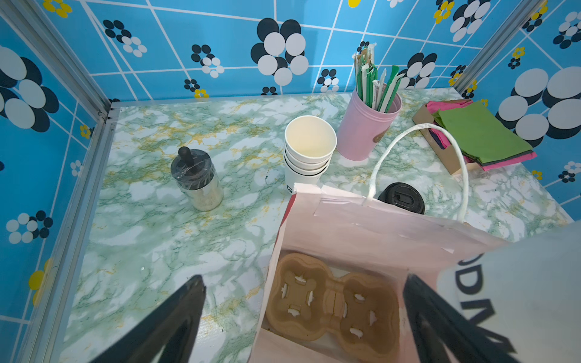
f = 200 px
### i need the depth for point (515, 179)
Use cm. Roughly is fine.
59 cm

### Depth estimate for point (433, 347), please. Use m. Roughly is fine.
0.08 m

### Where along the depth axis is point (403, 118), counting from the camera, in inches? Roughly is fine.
26 in

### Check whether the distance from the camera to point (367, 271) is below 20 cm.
No

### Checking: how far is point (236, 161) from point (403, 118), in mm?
523 mm

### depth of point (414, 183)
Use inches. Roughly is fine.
21 in

